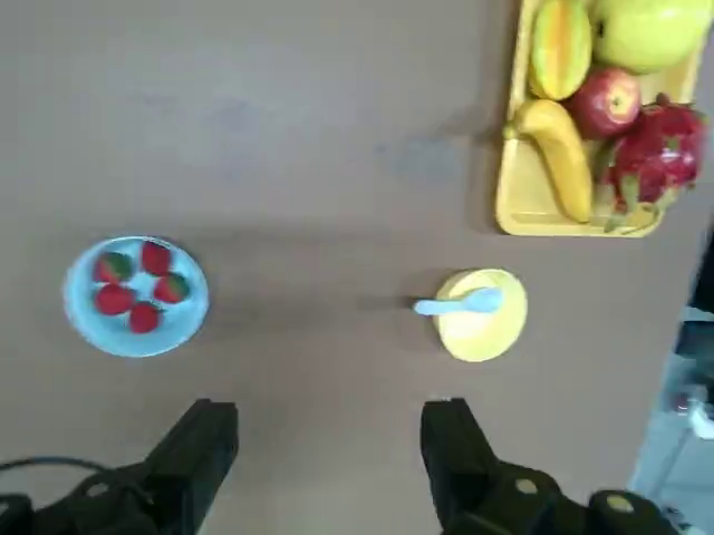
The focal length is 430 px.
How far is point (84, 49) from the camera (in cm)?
38.6
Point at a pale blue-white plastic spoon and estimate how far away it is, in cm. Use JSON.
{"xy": [484, 300], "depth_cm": 55.0}
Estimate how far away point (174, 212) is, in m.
0.440
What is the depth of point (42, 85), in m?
0.384
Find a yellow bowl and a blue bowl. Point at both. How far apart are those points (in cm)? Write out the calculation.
Yellow bowl: at (474, 337), depth ≈ 56.1 cm
Blue bowl: at (107, 333), depth ≈ 41.6 cm
Gap in the image plane ≈ 39.5 cm
Depth gap = 56.1 - 41.6 = 14.5 cm
Total distance = √(gap in the image plane² + depth gap²) = √(39.5² + 14.5²) = 42.1 cm
